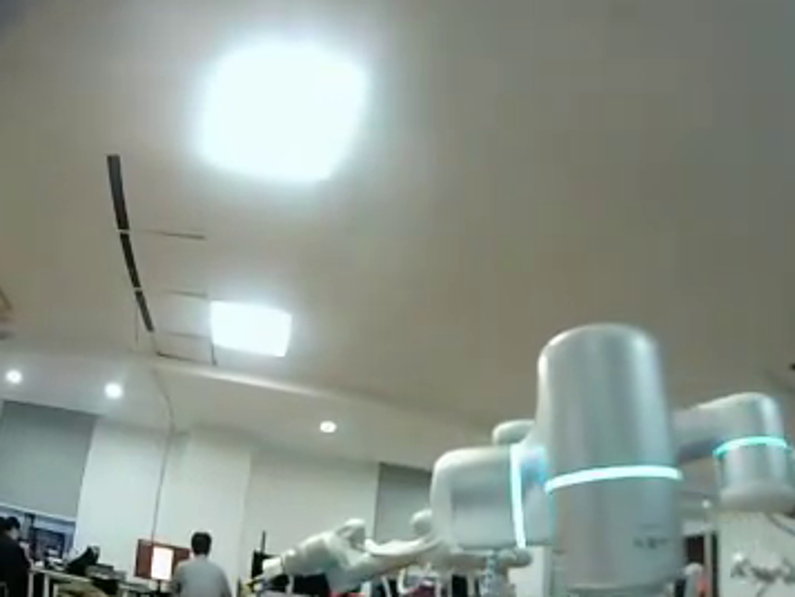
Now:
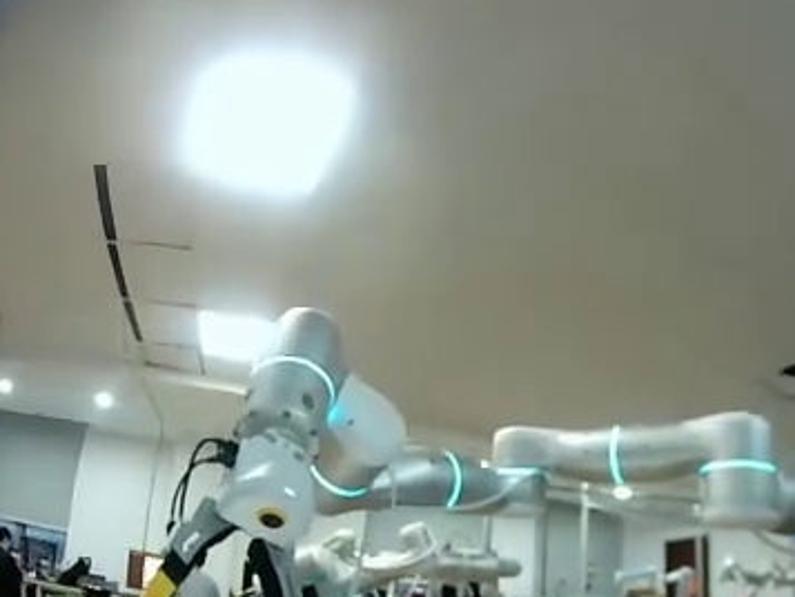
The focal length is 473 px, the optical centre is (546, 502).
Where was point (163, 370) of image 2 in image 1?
[175, 361]
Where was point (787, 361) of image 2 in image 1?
out of view
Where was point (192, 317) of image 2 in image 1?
[204, 307]
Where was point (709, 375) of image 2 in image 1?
[720, 369]
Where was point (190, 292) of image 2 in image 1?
[202, 283]
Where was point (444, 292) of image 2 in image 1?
[456, 284]
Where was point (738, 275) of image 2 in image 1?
[749, 268]
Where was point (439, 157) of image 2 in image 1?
[452, 147]
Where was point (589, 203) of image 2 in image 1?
[601, 195]
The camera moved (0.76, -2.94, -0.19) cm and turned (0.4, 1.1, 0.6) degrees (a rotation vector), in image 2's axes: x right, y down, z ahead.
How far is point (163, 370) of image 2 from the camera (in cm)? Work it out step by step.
Same point in image 1: (175, 361)
Lens distortion: too large to triangulate
Estimated depth ≈ 279.7 cm
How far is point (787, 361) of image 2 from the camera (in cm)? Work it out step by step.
Same point in image 1: out of view, so can't triangulate
Estimated depth ≈ 289.3 cm
